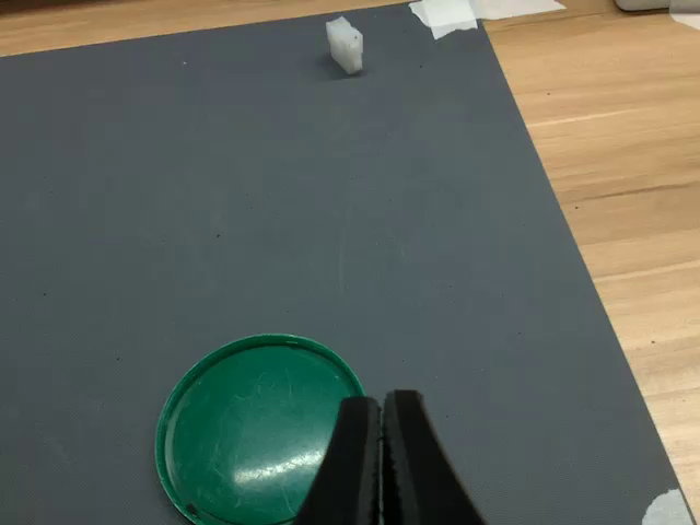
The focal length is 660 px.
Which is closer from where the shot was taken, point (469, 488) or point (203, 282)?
point (469, 488)

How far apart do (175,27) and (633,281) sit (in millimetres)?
334

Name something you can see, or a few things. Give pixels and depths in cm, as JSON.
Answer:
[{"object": "green lid", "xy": [245, 421], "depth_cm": 27.8}]

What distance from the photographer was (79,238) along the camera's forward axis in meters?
0.35

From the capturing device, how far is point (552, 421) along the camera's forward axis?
0.27 m

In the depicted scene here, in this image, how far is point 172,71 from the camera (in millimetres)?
426

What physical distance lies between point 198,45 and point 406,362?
27.0 cm

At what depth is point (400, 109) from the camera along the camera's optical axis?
0.39 metres

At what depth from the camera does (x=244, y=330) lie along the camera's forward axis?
30.8cm

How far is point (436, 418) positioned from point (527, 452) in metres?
0.04

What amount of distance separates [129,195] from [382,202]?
13.8 cm

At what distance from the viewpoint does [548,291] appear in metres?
0.31

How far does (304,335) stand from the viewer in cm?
30.4

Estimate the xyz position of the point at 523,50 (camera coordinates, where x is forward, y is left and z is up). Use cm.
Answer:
(42.0, -10.8, 13.4)

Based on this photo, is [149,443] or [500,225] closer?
[149,443]

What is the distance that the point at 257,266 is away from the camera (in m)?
0.33

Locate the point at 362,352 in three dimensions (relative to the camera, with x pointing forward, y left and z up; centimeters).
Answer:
(29.7, -0.5, -4.0)

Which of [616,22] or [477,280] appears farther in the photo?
[616,22]
